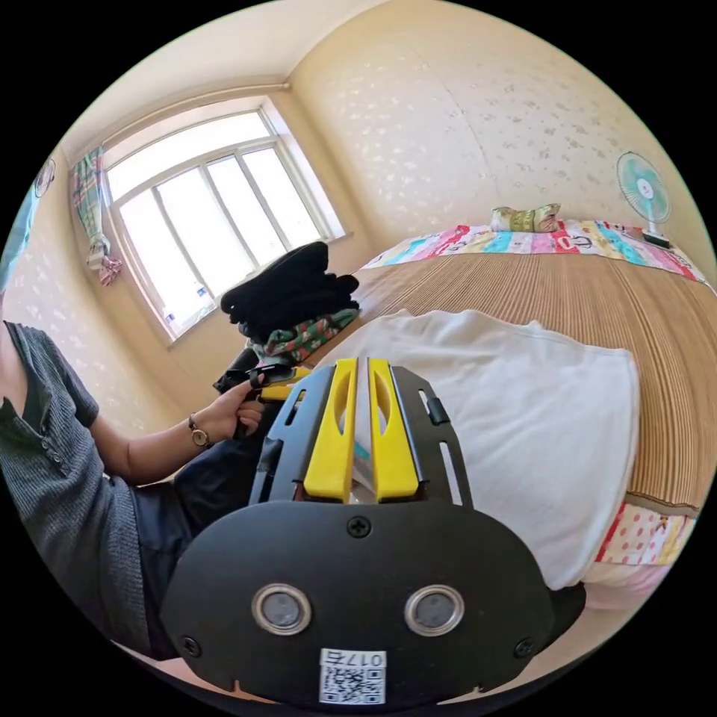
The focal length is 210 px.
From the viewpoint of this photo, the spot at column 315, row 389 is 9.7 cm away.
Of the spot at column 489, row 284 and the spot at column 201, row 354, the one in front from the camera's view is the spot at column 489, row 284.
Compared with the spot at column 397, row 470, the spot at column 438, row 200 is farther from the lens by 127.6 cm.
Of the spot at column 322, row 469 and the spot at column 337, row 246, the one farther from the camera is the spot at column 337, row 246.
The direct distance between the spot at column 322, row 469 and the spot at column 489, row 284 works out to 68.7 cm.
